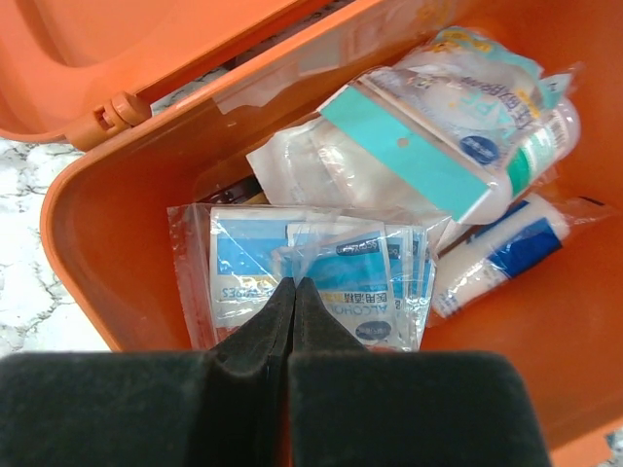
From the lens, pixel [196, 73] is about 10.7 cm away.
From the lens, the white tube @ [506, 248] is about 20.3 cm away.
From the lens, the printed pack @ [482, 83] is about 16.8 cm away.
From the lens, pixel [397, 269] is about 14.6 cm away.
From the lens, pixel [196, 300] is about 15.8 cm away.
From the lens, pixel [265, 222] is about 15.2 cm away.
